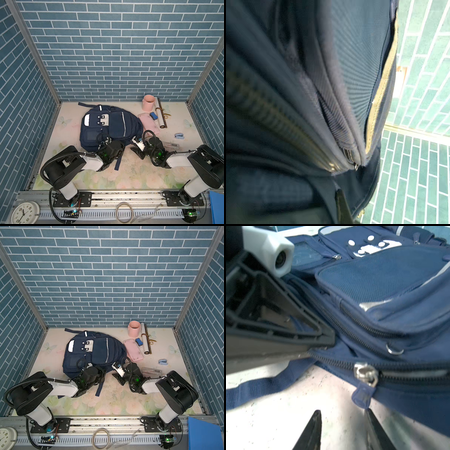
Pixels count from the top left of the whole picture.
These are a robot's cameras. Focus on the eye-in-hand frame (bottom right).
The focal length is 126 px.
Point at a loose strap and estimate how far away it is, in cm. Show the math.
Location: (240, 396)
Edge pixels: (243, 382), (250, 401)
Span in pixels = √((250 - 243)² + (401 - 382)²) = 20 px
Physical span ≈ 2.4 cm
Depth = focal length · physical span / span in pixels = 126 · 2.4 / 20 = 15.1 cm
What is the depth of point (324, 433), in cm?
13.0
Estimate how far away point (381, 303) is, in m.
0.121
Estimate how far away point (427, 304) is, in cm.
12.0
